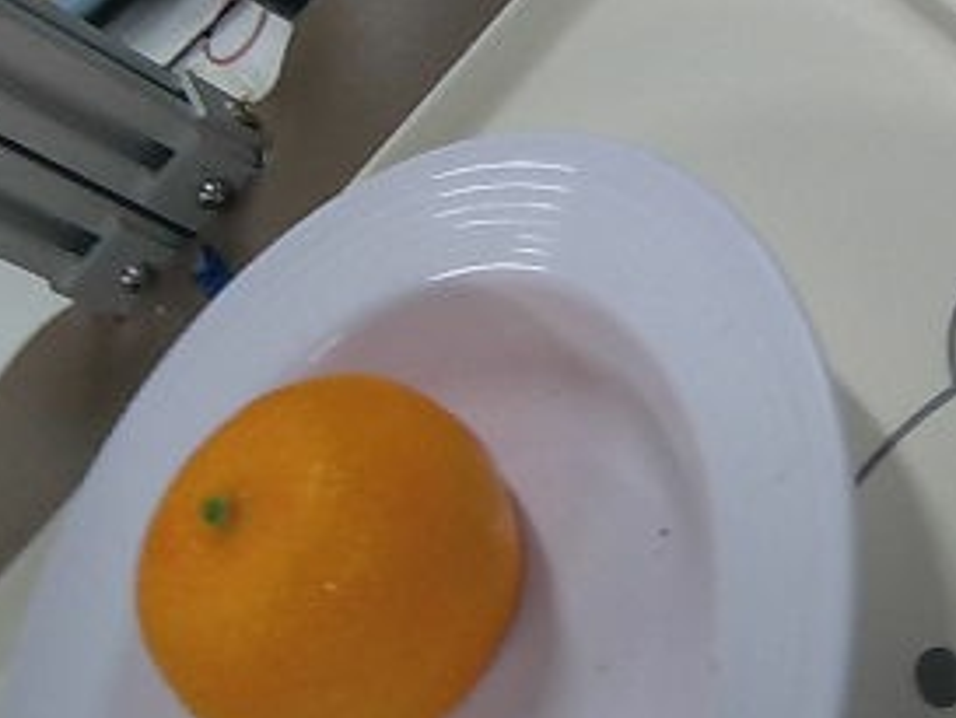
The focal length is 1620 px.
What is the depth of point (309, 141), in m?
0.443
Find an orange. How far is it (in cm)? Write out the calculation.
Pixel: (330, 551)
Endpoints: (192, 710), (472, 431)
Size in the image = √((472 - 192)² + (710 - 431)²) = 395 px
Physical size ≈ 7.4 cm
Depth = focal length · physical size / size in the image = 1620 · 7.4 / 395 = 30.3 cm
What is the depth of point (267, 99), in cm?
46.4
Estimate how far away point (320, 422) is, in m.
0.316
